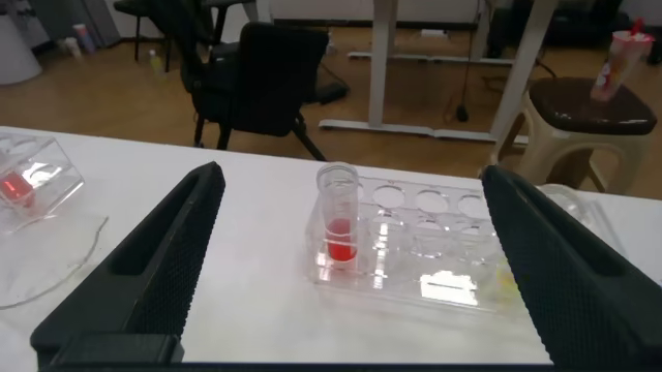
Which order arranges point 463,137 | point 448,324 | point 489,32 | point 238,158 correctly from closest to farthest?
point 448,324, point 238,158, point 463,137, point 489,32

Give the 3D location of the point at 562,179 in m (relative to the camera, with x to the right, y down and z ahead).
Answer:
(0.976, -0.044, 1.391)

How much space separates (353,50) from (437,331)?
8.496ft

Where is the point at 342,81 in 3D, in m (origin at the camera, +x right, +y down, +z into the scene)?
(0.093, -0.711, 2.194)

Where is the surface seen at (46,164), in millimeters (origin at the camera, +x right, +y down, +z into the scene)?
(-346, -31, 406)

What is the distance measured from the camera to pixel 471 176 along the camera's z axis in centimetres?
146.3

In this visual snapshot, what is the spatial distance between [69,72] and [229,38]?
148.2cm

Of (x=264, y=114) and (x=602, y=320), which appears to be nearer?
(x=602, y=320)

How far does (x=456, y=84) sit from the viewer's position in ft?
6.856

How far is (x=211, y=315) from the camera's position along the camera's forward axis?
0.300 meters

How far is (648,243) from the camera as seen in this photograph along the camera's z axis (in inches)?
13.01

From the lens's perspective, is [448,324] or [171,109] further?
[171,109]

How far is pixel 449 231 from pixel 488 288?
0.236 feet

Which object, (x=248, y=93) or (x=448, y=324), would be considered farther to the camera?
(x=248, y=93)

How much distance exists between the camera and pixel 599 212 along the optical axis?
1.143ft

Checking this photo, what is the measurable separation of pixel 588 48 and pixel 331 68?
1.890 meters

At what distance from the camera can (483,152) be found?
62.21 inches

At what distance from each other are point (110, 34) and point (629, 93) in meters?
3.484

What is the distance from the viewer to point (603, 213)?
13.55 inches

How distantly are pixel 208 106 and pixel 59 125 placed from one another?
1472 mm

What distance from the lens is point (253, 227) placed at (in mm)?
371

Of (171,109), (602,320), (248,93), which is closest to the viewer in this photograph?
(602,320)

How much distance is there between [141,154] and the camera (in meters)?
0.480
